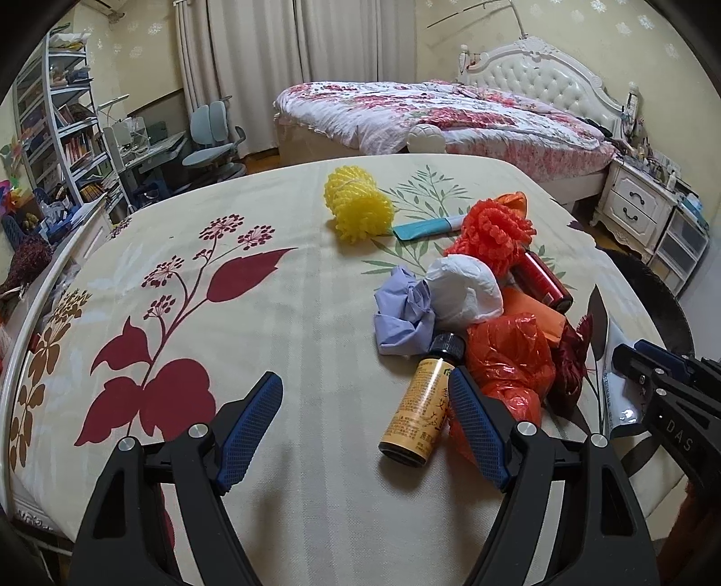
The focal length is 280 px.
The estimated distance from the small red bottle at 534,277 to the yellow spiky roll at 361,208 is 0.14 m.
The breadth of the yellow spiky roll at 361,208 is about 0.04 m.
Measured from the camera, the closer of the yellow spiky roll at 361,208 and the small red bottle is the small red bottle.
